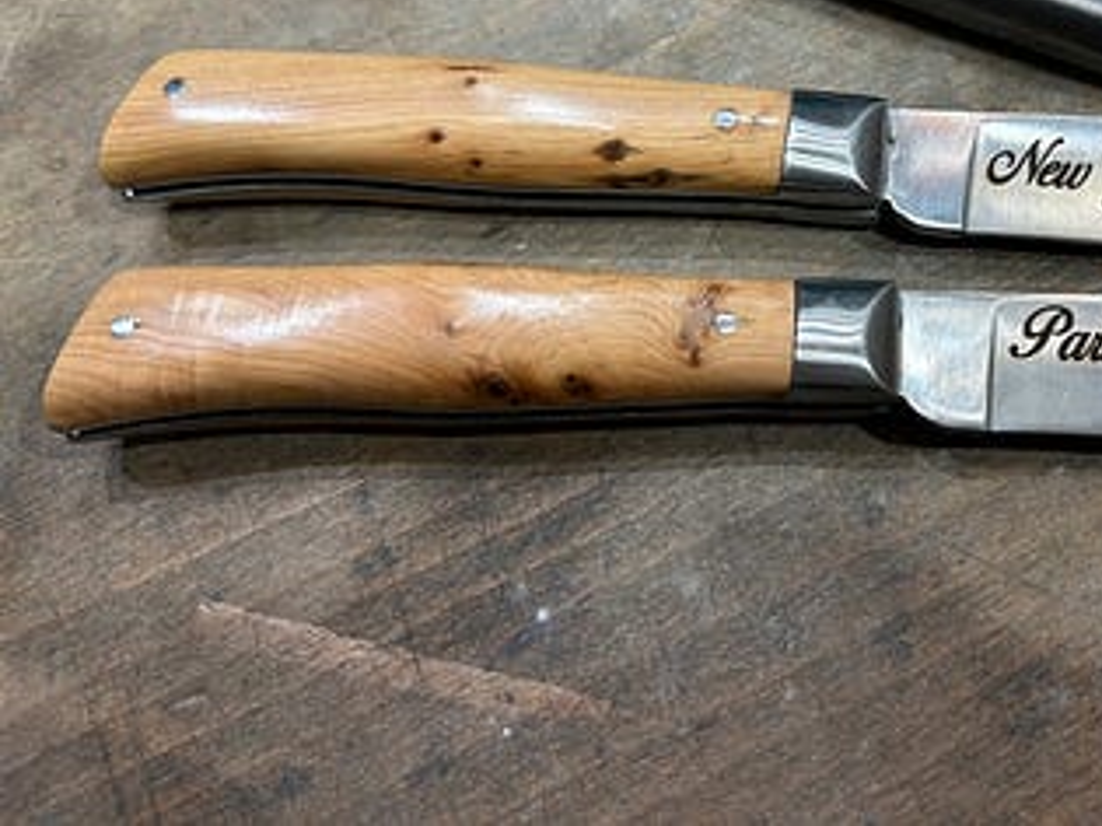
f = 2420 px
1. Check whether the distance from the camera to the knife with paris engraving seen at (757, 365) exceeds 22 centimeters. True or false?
true
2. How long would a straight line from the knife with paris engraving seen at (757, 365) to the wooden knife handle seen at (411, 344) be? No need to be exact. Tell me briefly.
Around 5 centimeters, point to point.
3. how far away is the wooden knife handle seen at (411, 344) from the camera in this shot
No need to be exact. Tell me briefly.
33 centimeters or so.
